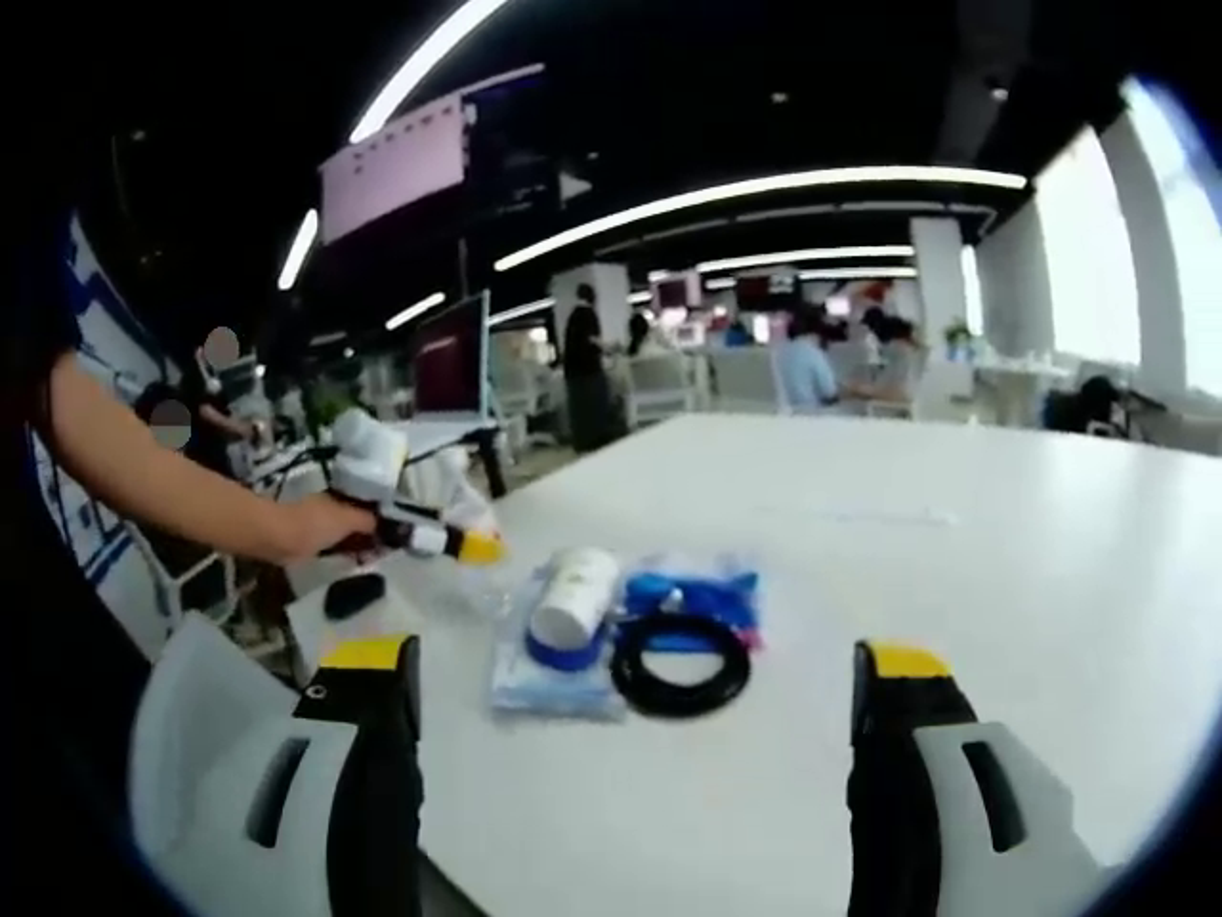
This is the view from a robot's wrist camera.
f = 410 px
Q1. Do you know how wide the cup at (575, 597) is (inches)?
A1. ~2.3 in.

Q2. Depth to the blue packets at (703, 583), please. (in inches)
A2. ~13.9 in.

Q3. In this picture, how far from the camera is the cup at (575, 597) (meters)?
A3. ~0.312 m.

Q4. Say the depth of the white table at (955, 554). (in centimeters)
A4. ~34.6 cm.

